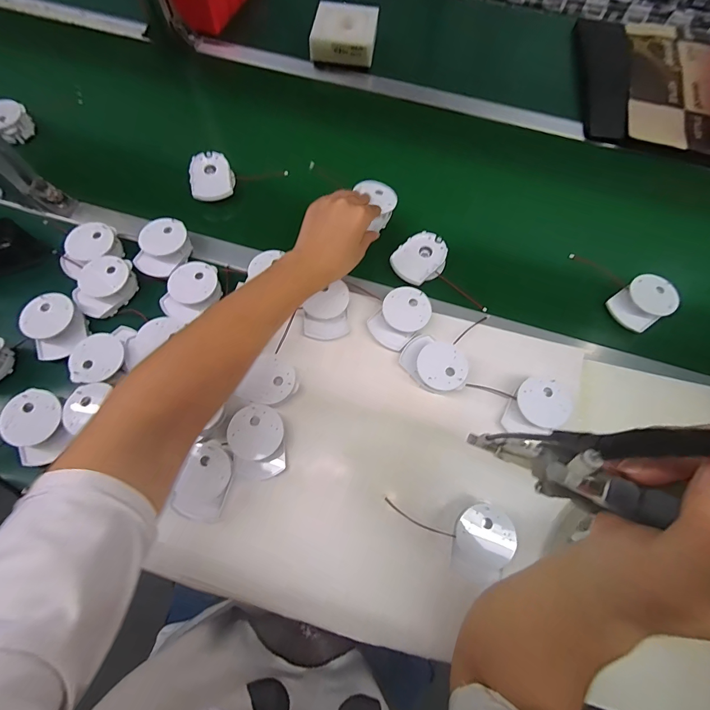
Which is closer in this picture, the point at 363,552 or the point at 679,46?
the point at 363,552

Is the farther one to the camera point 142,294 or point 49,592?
point 142,294

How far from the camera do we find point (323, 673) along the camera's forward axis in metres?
0.376

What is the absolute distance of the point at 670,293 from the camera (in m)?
0.498

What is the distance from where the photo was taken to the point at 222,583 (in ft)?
1.243

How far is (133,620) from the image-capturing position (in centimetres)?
50.1

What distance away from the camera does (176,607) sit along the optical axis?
1.775 feet

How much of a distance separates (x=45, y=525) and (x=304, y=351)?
30.7cm

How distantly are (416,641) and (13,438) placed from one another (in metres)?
0.503

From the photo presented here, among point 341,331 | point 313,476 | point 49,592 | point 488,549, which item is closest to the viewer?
point 49,592

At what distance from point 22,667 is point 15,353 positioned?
0.439 metres

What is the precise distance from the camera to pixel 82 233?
19.68 inches

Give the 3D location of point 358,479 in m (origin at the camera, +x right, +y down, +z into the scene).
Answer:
(0.004, 0.156, 0.448)

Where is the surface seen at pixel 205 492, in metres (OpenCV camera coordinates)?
(-0.162, 0.149, 0.389)

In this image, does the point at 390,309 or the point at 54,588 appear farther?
the point at 390,309

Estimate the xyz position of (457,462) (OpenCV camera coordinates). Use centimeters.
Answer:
(12.5, 13.1, 43.6)

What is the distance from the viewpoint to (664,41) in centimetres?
72.2

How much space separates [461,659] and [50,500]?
0.359 meters

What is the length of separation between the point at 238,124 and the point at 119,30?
26.8 centimetres

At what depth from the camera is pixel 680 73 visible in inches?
27.34

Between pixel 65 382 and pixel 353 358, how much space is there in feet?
1.180

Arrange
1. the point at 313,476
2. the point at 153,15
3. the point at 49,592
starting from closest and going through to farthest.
the point at 49,592, the point at 313,476, the point at 153,15

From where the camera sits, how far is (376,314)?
497mm
